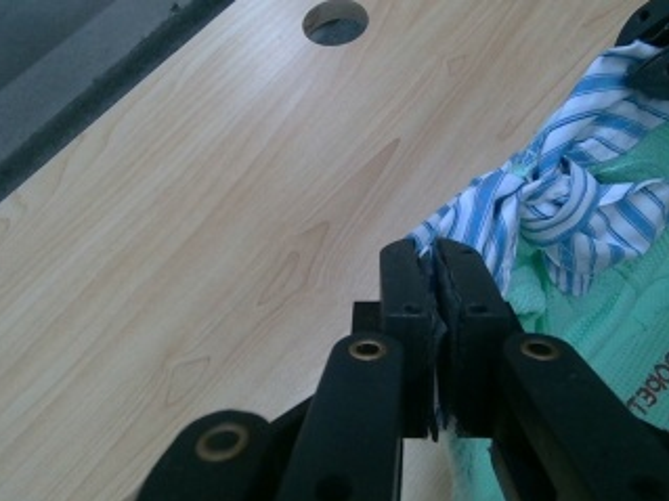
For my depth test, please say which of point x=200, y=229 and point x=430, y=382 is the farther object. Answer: point x=200, y=229
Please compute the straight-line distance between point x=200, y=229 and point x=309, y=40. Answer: 0.159 m
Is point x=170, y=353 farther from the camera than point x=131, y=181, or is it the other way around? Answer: point x=131, y=181
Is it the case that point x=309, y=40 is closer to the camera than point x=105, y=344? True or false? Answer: false
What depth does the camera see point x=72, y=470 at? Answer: 0.235 m
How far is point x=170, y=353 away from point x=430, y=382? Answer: 0.204 m
